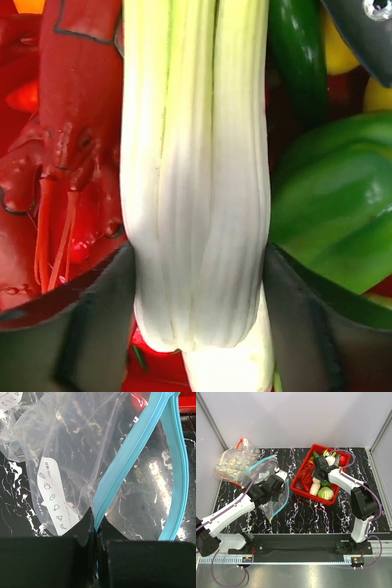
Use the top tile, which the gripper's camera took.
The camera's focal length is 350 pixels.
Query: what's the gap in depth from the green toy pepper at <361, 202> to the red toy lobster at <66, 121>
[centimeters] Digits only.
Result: 2.2
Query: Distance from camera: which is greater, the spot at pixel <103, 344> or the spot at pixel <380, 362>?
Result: spot at pixel <103, 344>
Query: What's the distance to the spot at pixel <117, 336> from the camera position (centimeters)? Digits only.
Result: 11.1
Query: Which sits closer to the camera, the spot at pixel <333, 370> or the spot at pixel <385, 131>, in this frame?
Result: spot at pixel <333, 370>
